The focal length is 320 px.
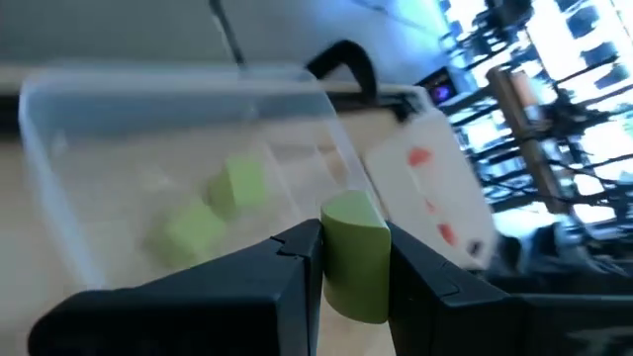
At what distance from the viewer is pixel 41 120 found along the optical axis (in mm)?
184

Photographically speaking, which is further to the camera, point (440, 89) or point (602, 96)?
point (602, 96)

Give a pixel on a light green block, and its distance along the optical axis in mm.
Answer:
(355, 251), 86 mm

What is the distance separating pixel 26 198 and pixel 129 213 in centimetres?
5.0

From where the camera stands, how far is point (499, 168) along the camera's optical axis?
2.020 meters

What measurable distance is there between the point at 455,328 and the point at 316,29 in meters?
2.346

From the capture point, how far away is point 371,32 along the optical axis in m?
2.790

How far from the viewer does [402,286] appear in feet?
0.262

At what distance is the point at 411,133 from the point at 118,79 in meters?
0.394

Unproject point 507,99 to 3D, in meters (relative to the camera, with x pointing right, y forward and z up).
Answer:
(0.901, 1.522, 0.393)

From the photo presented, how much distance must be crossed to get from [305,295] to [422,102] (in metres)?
0.586

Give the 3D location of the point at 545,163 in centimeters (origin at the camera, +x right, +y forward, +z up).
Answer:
(105.7, 148.7, 8.4)

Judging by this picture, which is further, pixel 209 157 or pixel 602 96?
pixel 602 96

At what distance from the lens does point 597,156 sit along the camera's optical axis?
7.286 feet

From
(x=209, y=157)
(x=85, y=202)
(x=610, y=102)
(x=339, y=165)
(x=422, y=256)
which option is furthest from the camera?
(x=610, y=102)

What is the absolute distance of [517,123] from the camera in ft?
4.931

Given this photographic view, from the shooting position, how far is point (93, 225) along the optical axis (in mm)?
188

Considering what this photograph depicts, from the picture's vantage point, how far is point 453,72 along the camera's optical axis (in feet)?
7.113
